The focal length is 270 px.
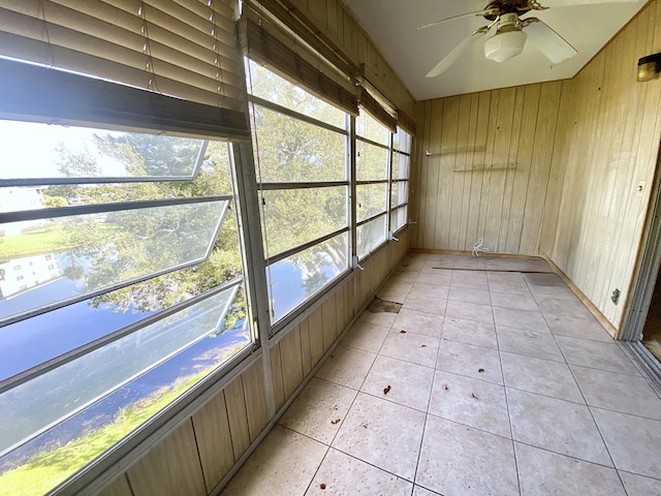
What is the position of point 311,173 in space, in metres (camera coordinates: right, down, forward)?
(-0.13, -0.49, 1.79)

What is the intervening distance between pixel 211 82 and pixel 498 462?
6.91ft

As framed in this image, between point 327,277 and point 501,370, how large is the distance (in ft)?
4.64

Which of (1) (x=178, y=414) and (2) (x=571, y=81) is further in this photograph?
(2) (x=571, y=81)

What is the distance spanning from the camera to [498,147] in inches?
169

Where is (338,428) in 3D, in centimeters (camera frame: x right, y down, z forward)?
(4, 101, 153)

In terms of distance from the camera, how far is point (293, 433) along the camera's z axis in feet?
4.95

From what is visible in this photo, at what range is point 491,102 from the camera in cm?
421

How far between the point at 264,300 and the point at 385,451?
39.1 inches

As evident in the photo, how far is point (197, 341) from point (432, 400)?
1.43 metres

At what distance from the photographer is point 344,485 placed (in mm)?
1244

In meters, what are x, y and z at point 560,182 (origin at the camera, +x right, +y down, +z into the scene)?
(3.42, -0.98, 4.05)

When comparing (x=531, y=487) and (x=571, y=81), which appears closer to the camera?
(x=531, y=487)

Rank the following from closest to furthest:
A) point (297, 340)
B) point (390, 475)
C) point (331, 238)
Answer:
point (390, 475)
point (297, 340)
point (331, 238)

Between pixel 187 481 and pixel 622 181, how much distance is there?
145 inches

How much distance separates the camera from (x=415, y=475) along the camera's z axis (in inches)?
50.1

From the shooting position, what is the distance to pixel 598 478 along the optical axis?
123cm

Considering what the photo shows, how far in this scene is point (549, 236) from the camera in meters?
4.18

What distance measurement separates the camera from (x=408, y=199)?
15.8 ft

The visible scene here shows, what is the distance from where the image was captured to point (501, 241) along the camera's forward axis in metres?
4.54

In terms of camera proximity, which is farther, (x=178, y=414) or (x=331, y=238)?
(x=331, y=238)

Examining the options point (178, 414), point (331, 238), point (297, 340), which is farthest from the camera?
point (331, 238)

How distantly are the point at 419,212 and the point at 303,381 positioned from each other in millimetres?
3967
